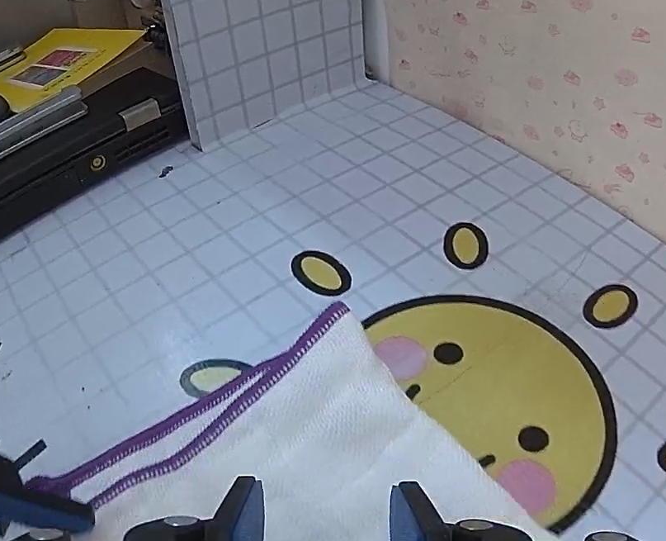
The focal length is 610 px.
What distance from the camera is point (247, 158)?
11.12 inches

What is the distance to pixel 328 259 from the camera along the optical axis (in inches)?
9.23

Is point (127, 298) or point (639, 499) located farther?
point (127, 298)

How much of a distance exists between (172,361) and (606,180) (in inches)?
8.80

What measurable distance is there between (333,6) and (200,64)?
0.315ft

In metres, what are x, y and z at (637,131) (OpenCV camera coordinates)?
(0.156, -0.076, 0.285)

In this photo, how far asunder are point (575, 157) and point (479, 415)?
0.564 ft

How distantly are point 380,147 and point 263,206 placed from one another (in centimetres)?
6.8

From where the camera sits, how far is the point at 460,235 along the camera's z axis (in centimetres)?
24.5

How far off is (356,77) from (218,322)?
190mm

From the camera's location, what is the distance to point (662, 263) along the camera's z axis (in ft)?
0.783

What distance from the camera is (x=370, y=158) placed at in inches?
11.10

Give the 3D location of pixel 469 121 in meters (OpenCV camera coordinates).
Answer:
(0.072, -0.081, 0.318)

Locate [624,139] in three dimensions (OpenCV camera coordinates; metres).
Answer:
(0.152, -0.072, 0.294)

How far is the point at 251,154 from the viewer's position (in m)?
0.284

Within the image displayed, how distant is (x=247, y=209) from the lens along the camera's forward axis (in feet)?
0.839

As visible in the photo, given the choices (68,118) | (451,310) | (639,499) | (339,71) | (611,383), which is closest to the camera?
(639,499)

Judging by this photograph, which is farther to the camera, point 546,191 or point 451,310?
point 546,191

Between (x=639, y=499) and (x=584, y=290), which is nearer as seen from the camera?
(x=639, y=499)

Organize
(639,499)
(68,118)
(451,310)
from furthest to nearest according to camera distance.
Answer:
(68,118)
(451,310)
(639,499)

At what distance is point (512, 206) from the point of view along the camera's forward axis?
0.260 meters

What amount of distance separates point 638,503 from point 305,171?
19.2 centimetres

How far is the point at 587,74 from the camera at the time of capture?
0.296 m
